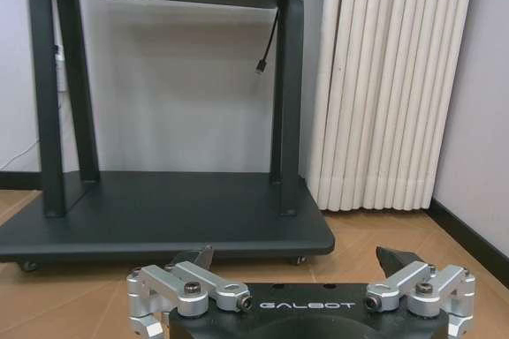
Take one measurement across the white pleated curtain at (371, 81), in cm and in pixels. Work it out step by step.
Real size ≈ 36.9 cm
Edge pixels: (317, 77), (452, 89)
Apparent size = √((452 - 317)² + (89 - 77)²) = 136 px
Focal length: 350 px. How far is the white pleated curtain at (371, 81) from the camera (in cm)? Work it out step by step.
Depth = focal length × real size / apparent size = 350 × 36.9 / 136 = 95.0 cm
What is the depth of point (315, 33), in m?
0.99
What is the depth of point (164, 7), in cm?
93.5
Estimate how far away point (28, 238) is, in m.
0.67
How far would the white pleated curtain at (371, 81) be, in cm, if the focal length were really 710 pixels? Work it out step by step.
Depth = focal length × real size / apparent size = 710 × 36.9 / 136 = 192.6 cm
